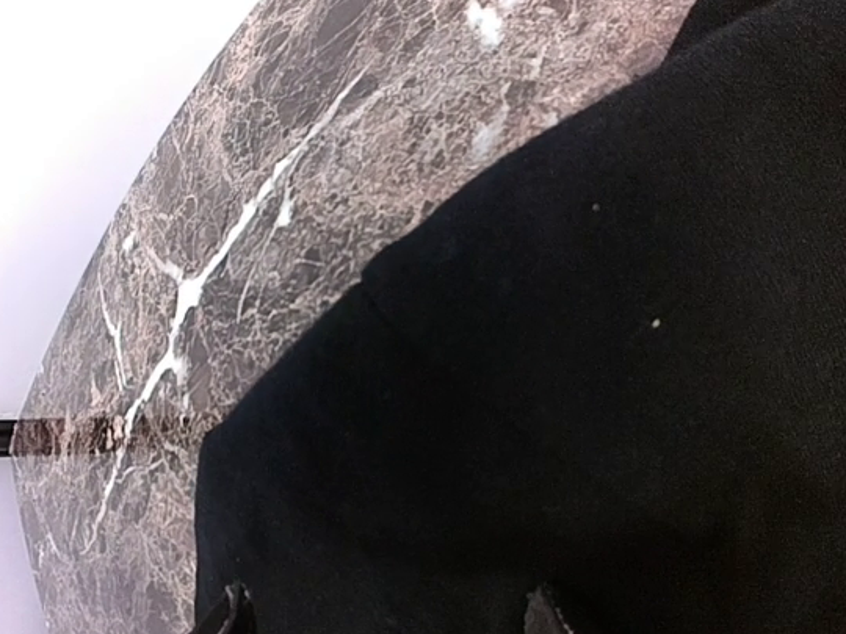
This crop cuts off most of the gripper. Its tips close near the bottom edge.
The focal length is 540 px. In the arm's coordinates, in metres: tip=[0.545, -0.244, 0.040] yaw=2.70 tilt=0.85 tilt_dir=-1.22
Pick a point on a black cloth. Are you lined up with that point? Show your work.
Black cloth: at (608, 384)
Spot straight below the gripper: (440, 589)
Offset right in the image ~ 0.036 m
Offset up in the image ~ 0.043 m
Image right, in the arm's axes = (cos(yaw), sin(yaw)) = (cos(2.70), sin(2.70)) = (-0.904, 0.427)
Image up, in the arm's axes = (-sin(yaw), cos(yaw)) = (-0.427, -0.904)
Move = offset right * image right + offset up * image up = 0.036 * (-0.904, 0.427) + 0.043 * (-0.427, -0.904) = (-0.051, -0.024) m
Goal = tip + move = (0.545, -0.244) + (-0.051, -0.024) = (0.494, -0.268) m
Length of the move = sqrt((-0.051)**2 + (-0.024)**2) = 0.056 m
Lined up (within 0.02 m)? 0.056 >= 0.02, so no
